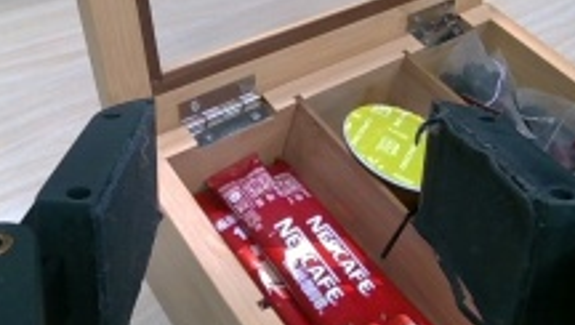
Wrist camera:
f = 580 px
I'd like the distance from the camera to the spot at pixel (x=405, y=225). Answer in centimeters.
22.9cm
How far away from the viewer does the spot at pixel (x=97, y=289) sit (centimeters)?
7.4cm
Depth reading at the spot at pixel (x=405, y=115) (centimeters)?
26.6cm
